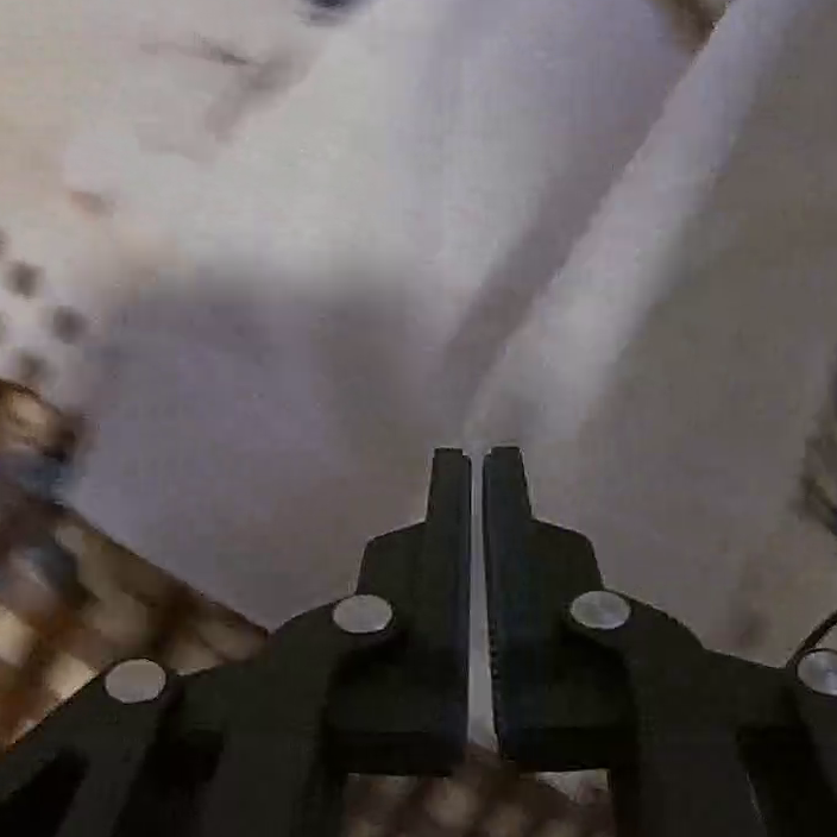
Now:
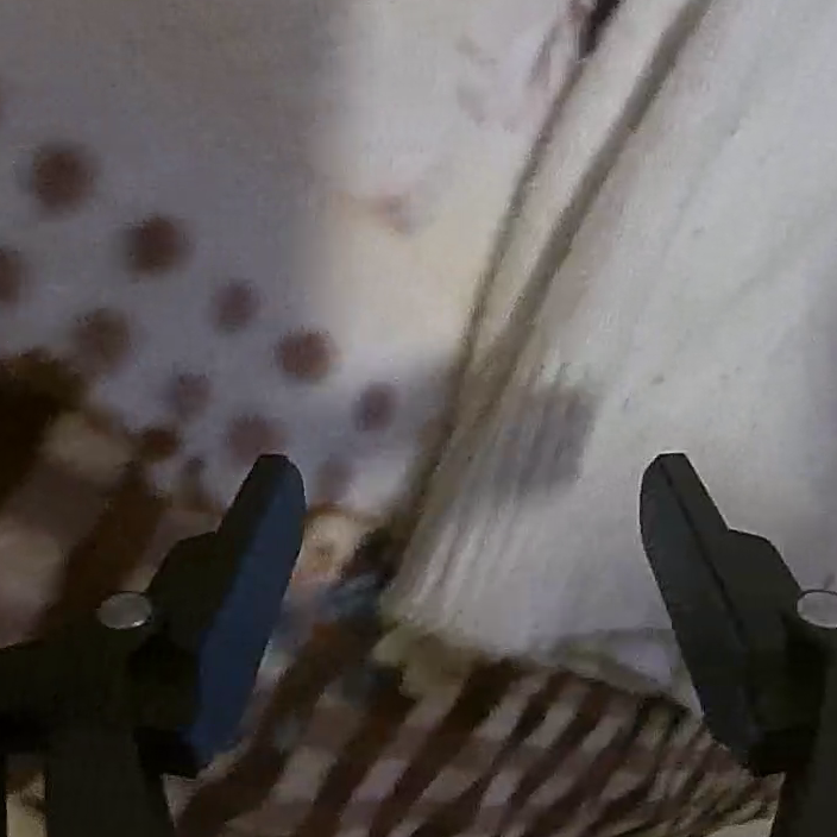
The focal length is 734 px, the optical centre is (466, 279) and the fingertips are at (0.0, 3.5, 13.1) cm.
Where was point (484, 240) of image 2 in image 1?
[163, 228]
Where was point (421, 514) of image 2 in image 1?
[100, 423]
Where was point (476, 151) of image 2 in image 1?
[157, 170]
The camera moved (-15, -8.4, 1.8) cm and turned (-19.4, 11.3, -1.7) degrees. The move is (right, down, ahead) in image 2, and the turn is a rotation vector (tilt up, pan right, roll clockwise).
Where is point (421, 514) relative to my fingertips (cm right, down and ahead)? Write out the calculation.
Same point in image 1: (100, 423)
Lens distortion: too large to triangulate
Depth ~ 16.3 cm
Right of the camera ~ -1.0 cm
Down from the camera ~ 5.4 cm
Offset = (right, down, depth) - fingertips = (-1.0, 5.4, 16.3) - (0.0, 3.5, 13.1) = (-1.0, 1.9, 3.2) cm
Would the fingertips close on that exact spot? no
